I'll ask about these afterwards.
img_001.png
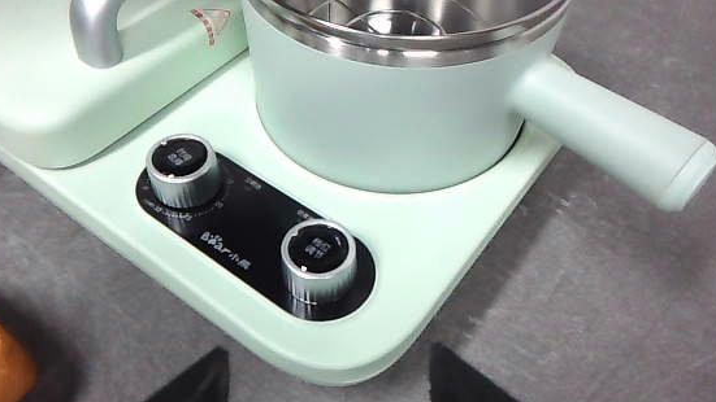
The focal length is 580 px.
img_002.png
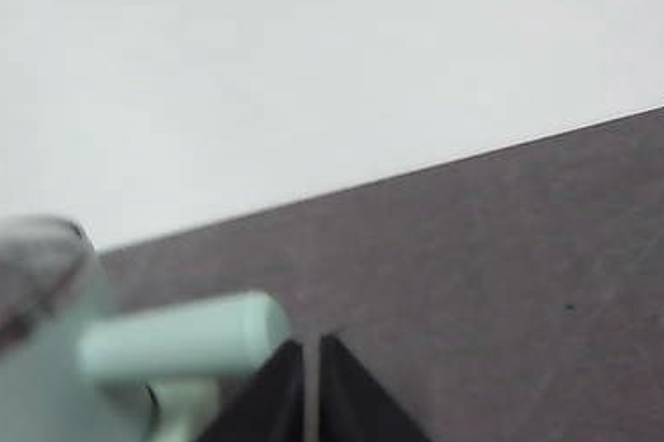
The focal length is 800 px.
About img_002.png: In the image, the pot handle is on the left.
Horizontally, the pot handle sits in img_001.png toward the right.
